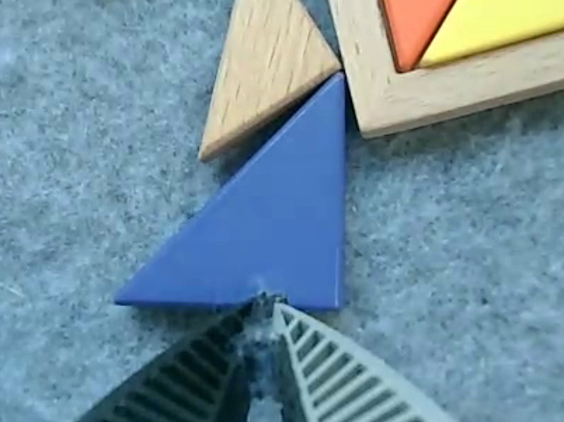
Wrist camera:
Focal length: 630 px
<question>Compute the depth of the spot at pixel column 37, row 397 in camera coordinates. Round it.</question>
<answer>5 in</answer>
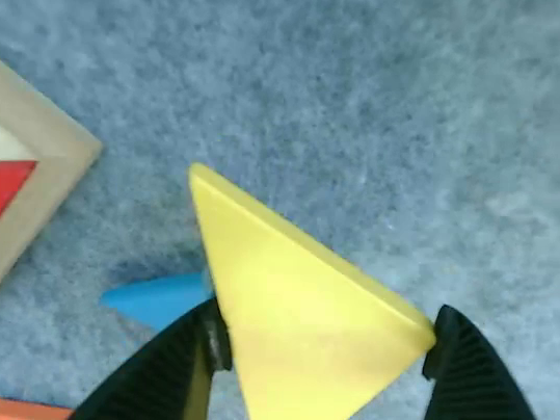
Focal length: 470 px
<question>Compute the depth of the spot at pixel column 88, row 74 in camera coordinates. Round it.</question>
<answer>5 in</answer>
